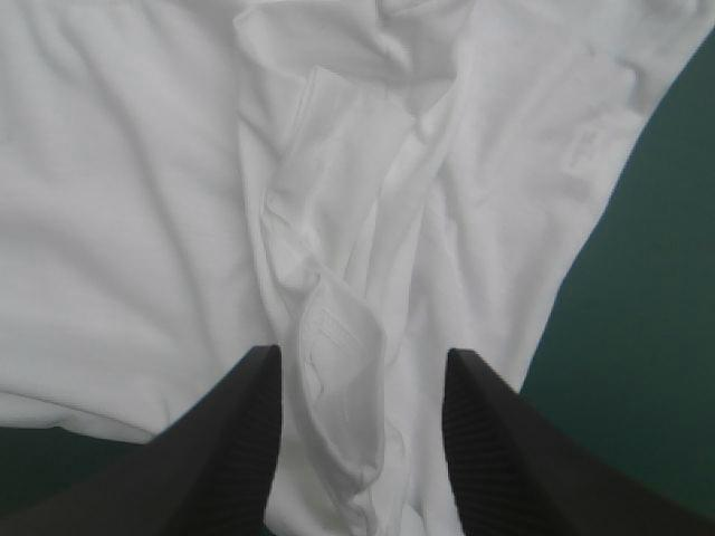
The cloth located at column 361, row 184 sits 117 mm from the gripper's fingertips.
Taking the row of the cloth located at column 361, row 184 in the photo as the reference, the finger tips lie below it.
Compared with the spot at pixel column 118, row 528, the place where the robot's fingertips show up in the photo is higher.
